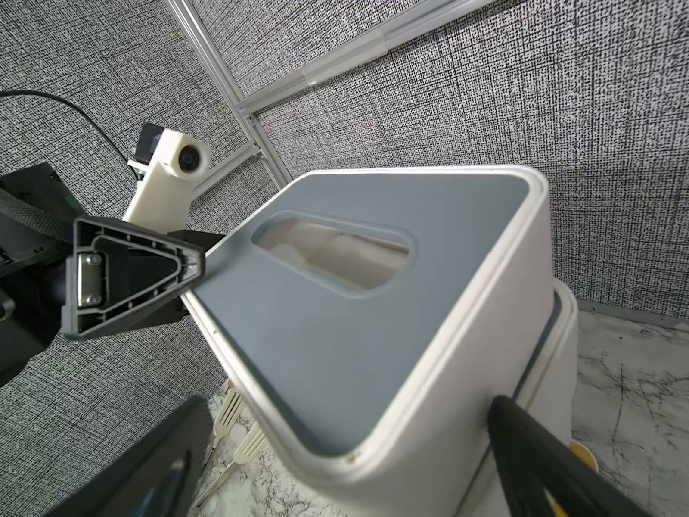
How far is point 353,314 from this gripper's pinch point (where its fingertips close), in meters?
0.031

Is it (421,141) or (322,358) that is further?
(421,141)

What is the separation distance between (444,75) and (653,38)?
0.225 m

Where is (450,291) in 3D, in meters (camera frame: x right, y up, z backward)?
(0.035, -0.010, -0.094)

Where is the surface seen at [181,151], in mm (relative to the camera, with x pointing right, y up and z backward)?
(-120, 74, -214)

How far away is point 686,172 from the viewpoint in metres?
0.332

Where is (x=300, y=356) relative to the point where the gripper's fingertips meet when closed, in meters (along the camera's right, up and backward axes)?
(-0.018, 0.016, -0.008)

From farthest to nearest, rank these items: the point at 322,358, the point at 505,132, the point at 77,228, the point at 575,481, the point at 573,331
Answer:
the point at 505,132 > the point at 77,228 > the point at 573,331 > the point at 322,358 > the point at 575,481

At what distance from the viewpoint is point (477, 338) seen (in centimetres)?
8.5

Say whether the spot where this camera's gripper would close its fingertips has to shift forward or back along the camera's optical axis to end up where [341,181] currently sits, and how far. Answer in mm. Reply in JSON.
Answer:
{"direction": "forward", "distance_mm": 96}

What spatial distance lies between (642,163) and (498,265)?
43.4cm

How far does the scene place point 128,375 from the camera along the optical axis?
2.242 feet

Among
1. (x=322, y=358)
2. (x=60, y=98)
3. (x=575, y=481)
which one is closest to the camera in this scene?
(x=575, y=481)

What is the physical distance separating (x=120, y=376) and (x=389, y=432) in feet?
2.697

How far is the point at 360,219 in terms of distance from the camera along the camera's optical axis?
15.0 cm

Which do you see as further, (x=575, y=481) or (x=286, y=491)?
(x=286, y=491)

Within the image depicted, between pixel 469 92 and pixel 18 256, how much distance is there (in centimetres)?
52.5

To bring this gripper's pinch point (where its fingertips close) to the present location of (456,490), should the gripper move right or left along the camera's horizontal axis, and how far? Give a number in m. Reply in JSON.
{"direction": "right", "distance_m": 0.035}

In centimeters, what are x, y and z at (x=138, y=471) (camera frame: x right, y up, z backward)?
(-4.7, -4.5, -6.7)

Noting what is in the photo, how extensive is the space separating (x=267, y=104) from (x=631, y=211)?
2.403 feet

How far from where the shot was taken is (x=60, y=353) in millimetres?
601

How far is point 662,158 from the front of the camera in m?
0.337

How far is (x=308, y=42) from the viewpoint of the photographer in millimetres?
523

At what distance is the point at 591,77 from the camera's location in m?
0.333

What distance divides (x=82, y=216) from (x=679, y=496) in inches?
23.26

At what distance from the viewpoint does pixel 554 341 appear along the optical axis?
0.119m

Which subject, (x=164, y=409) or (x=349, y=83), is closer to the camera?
(x=349, y=83)
